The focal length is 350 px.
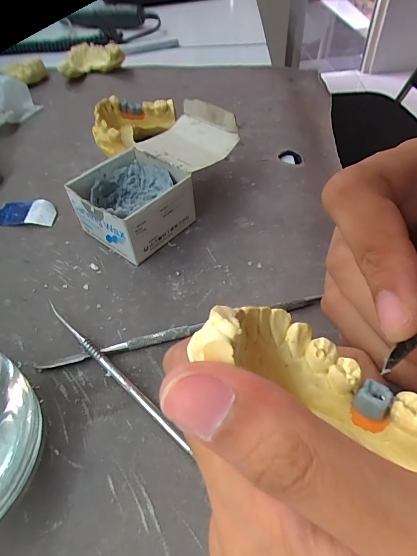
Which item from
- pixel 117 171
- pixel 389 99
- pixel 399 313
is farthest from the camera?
pixel 389 99

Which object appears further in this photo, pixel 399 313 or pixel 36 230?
pixel 36 230

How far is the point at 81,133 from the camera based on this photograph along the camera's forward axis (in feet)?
1.020

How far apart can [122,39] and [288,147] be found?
0.334 meters

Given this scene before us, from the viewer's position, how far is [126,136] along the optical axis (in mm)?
276

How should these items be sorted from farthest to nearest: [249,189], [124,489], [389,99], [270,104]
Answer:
[389,99] → [270,104] → [249,189] → [124,489]

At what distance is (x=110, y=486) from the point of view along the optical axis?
0.442ft

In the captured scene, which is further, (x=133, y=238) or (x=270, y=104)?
(x=270, y=104)

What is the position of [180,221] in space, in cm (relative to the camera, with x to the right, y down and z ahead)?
(-1.8, -3.5, 22.0)

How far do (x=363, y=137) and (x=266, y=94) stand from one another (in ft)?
3.504

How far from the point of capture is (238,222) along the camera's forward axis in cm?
23.1

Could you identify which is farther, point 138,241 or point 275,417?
point 138,241

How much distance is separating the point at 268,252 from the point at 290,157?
4.31 inches

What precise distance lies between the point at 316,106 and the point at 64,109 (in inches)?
10.11

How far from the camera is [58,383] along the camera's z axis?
16.3 cm

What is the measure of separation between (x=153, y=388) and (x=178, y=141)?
165 millimetres

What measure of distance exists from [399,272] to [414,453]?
4.2 centimetres

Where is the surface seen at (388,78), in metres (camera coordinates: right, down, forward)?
(1.127, -1.253, 2.203)

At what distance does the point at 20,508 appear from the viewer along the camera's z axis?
0.131 metres

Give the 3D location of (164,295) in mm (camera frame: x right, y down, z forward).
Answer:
(-24, 10, 194)

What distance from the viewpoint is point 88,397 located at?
0.519 ft

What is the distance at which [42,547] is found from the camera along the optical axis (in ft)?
0.404

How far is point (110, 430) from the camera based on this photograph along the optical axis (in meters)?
0.149
